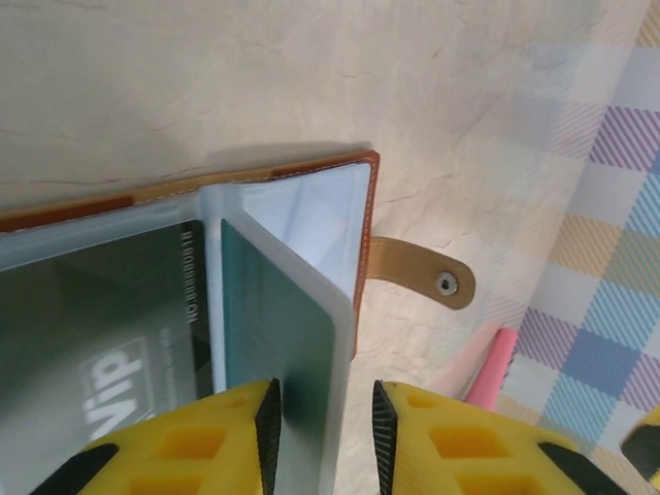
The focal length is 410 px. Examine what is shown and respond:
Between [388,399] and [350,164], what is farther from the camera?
[350,164]

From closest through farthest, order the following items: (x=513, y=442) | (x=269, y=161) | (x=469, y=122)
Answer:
(x=513, y=442)
(x=269, y=161)
(x=469, y=122)

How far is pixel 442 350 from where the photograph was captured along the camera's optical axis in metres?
0.354

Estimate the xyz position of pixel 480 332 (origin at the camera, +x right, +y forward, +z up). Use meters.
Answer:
(0.172, 0.446, -0.093)

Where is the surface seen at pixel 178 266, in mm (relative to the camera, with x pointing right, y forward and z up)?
(-36, 102, -4)

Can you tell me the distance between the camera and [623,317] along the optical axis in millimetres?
637

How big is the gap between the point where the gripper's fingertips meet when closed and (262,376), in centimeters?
1.9

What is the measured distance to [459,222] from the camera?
10.72 inches

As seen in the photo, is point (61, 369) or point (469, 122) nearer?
point (61, 369)

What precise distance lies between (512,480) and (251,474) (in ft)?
0.126

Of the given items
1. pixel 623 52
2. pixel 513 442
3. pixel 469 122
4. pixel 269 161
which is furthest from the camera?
pixel 623 52

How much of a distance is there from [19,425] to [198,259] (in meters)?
0.051

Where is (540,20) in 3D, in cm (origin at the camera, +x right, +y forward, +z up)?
(14.0, 25.8, 14.8)

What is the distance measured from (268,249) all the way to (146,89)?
0.046 meters

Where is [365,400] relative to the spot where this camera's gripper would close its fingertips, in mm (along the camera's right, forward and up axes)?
(26, 165, -62)

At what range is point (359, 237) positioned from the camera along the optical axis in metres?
0.171

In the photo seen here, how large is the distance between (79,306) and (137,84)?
0.050 m

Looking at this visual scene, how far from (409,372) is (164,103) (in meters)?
0.266

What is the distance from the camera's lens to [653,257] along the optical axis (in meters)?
0.610

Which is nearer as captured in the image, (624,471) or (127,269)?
(127,269)

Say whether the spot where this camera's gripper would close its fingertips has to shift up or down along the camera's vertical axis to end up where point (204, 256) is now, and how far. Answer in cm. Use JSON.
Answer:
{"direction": "up", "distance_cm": 3.3}

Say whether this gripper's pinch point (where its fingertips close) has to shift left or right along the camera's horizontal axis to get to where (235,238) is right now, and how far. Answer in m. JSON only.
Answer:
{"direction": "left", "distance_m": 0.022}

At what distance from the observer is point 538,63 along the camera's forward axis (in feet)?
0.936

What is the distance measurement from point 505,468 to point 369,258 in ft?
0.429

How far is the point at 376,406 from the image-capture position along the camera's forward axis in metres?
0.089

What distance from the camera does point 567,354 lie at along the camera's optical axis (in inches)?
27.02

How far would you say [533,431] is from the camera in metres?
0.066
